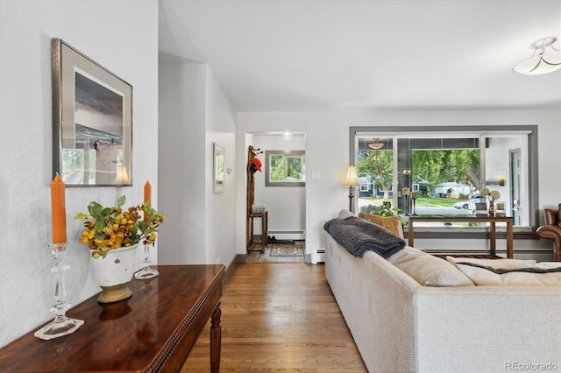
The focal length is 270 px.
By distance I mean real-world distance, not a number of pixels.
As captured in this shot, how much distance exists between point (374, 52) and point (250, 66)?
1238mm

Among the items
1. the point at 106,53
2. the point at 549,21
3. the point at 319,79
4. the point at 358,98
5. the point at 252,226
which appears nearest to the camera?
the point at 106,53

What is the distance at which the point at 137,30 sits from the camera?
1465 millimetres

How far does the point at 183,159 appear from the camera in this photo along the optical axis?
2764 mm

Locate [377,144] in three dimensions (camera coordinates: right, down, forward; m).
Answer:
(1.69, -0.73, 4.75)

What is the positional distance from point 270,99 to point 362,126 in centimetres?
169

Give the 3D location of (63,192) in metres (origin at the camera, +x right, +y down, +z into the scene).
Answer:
(-0.62, 0.02, 0.77)

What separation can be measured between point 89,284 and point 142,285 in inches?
7.4

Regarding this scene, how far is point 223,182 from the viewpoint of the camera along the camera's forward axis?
11.6 feet

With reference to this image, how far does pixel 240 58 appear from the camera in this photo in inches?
105

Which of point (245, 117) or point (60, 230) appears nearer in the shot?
point (60, 230)

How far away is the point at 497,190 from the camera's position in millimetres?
4680

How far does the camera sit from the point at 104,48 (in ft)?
3.87

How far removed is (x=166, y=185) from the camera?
2783mm

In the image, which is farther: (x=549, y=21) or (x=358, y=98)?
(x=358, y=98)

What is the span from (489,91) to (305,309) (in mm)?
3669

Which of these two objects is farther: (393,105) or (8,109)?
(393,105)

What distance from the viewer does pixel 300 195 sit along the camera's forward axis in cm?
603

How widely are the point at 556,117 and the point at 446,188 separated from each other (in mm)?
2037

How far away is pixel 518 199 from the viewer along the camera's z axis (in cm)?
462

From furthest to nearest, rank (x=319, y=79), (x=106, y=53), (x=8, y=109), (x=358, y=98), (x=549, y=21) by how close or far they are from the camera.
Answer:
1. (x=358, y=98)
2. (x=319, y=79)
3. (x=549, y=21)
4. (x=106, y=53)
5. (x=8, y=109)

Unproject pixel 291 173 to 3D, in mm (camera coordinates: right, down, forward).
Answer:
(245, -284, 6070)

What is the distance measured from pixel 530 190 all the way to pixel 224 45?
5.22 m
